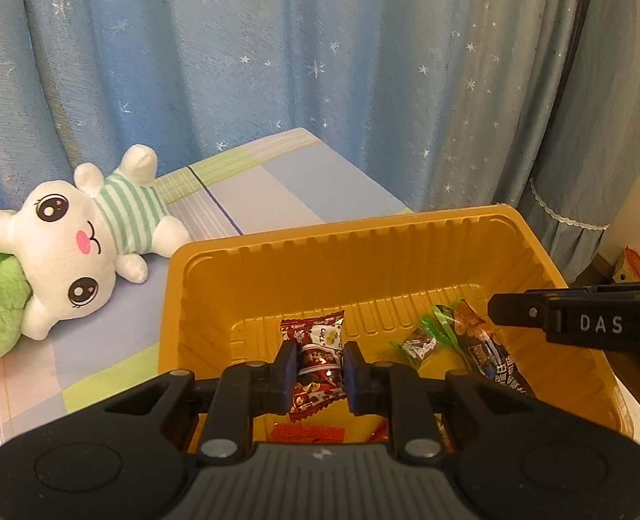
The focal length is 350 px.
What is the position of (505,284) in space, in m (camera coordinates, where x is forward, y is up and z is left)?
(0.258, -0.020, -0.152)

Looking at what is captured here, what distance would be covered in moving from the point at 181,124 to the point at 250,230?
26.1 cm

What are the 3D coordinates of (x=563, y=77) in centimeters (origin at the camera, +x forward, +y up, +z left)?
(76.2, 56.4, -74.3)

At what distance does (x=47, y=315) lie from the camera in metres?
0.233

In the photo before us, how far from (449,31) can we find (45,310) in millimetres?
728

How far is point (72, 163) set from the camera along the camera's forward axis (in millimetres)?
370

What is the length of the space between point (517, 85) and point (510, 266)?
854 mm

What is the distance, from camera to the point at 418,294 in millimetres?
284

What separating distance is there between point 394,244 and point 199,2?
39.3 centimetres

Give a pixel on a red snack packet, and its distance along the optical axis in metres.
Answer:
(313, 360), 0.144 metres

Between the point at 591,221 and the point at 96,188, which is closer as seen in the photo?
the point at 96,188

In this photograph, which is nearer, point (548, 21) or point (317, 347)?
point (317, 347)

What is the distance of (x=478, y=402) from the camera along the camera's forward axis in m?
0.074

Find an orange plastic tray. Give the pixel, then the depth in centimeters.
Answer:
[330,267], 25.5 centimeters

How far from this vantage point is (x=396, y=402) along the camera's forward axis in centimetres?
7.9

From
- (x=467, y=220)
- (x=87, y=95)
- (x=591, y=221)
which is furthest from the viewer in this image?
(x=591, y=221)

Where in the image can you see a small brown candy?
[417, 349]

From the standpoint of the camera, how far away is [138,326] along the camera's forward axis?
10.51 inches

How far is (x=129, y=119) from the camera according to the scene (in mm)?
442

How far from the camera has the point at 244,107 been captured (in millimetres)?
470
